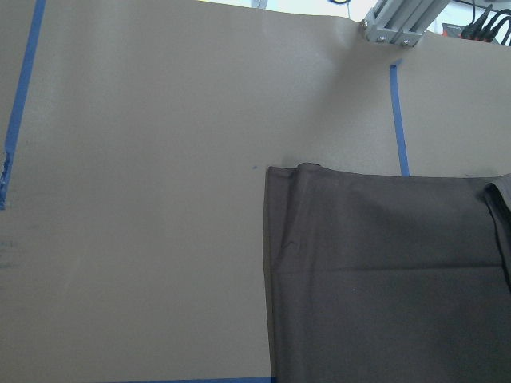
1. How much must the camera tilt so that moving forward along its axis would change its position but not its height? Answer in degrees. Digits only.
69
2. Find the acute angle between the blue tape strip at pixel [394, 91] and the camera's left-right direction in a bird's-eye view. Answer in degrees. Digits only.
88
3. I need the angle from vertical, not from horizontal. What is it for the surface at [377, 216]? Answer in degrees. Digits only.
89
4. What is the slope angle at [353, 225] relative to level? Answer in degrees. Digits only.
0
